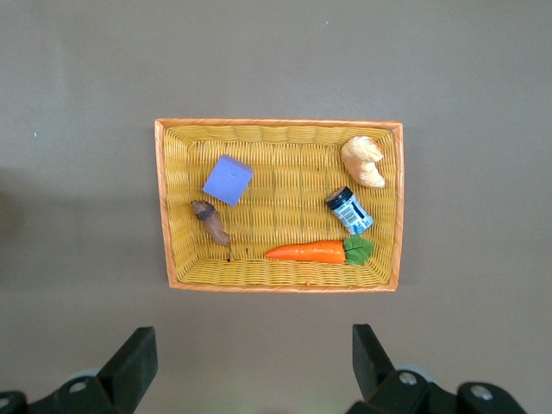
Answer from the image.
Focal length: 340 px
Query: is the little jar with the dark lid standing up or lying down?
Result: it's lying on its side.
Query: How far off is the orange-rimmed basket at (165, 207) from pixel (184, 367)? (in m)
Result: 0.343
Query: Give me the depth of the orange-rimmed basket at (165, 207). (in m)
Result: 0.538
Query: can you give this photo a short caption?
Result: assorted items in a yellow basket
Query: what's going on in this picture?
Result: a rectangular yellow woven basket sits on a plain grey surface, seen from above. inside are a carrot with a green top, a blue block, a small jar with a dark lid, a brown eggplant-like thing and a tan, bread-like piece. two black gripper fingers show at the bottom of the photo.
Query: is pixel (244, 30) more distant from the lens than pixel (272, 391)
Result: no
